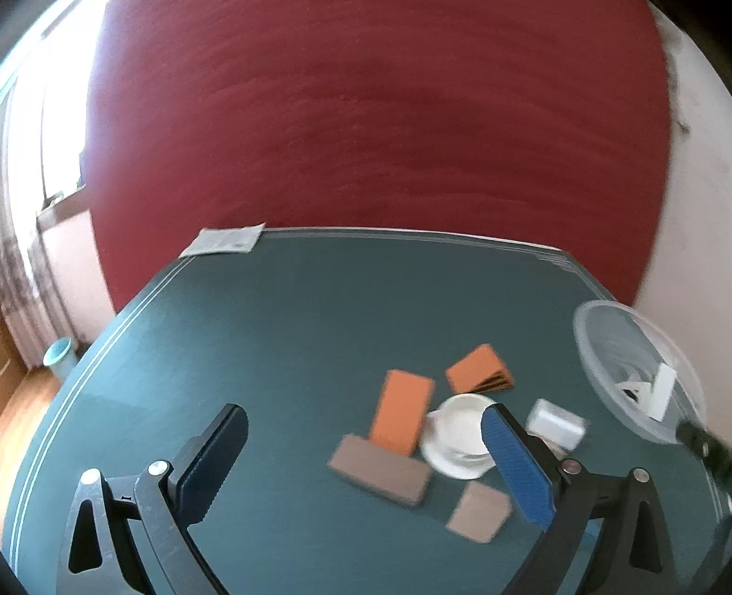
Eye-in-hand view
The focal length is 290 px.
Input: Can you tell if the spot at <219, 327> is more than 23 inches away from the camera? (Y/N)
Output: N.
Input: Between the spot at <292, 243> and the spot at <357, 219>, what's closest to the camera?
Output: The spot at <292, 243>.
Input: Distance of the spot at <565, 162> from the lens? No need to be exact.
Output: 19 inches.
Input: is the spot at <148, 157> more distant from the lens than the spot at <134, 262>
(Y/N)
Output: N.
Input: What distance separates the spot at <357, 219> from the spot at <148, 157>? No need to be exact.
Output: 20 inches.
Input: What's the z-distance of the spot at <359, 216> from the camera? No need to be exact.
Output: 22 inches.
